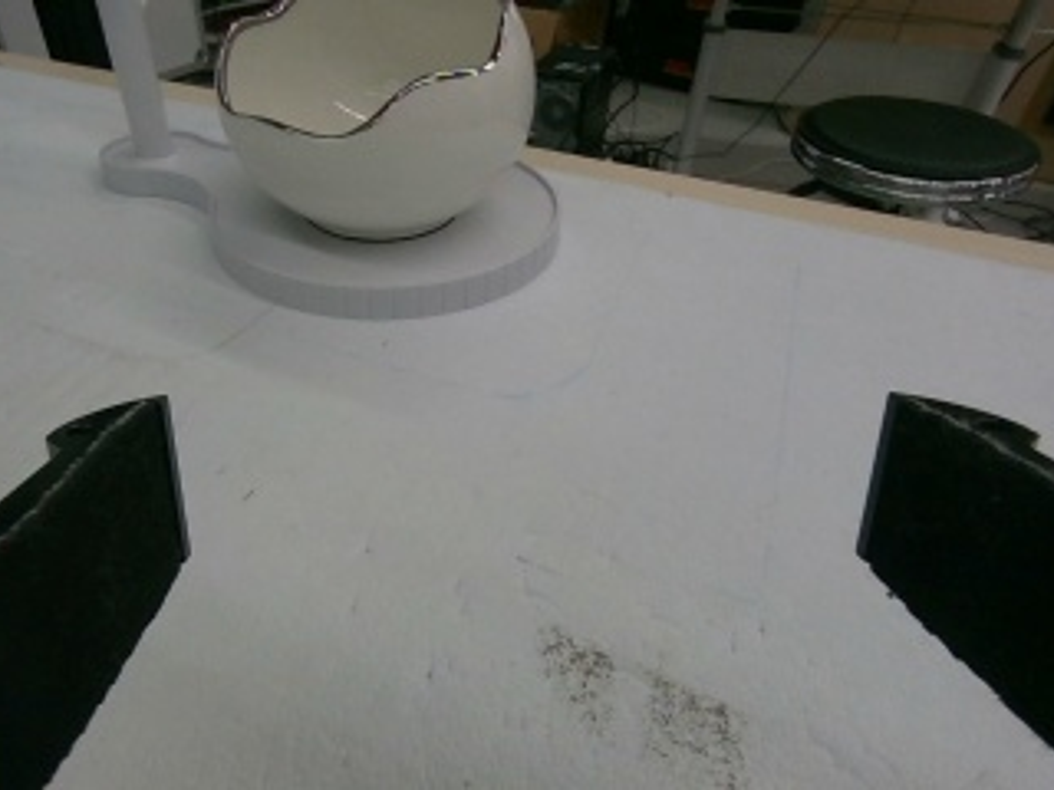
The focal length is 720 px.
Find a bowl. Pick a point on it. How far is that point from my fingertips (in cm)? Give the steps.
Where the fingertips would meet: at (500, 435), depth ≈ 11.2 cm
Bowl: at (334, 54), depth ≈ 32.9 cm
Forward = object depth - fingertip depth = 32.9 - 11.2 = 21.7 cm
Right of the fingertips ≈ -5.9 cm
Down from the fingertips ≈ -16.4 cm
Total distance = √(forward² + right² + down²) = √(21.7² + (-5.9)² + (-16.4)²) = 27.8 cm
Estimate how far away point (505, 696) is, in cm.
17.0
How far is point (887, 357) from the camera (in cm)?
27.8
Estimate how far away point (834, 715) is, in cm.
16.8
